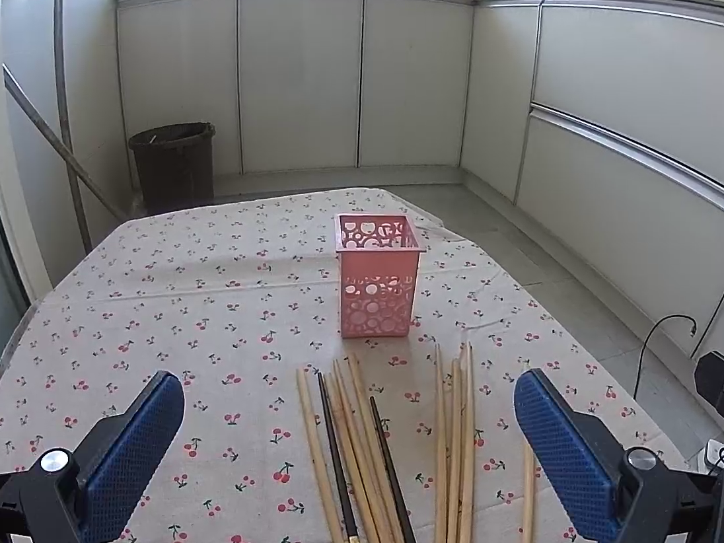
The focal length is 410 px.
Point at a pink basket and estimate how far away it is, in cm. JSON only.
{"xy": [379, 250], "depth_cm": 34.4}
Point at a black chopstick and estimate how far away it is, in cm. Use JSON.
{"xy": [335, 455], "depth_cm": 27.8}
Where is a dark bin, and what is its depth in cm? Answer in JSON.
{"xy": [174, 157], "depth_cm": 98.3}
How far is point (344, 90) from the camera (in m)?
1.271
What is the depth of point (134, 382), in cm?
32.5
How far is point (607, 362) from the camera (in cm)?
71.5
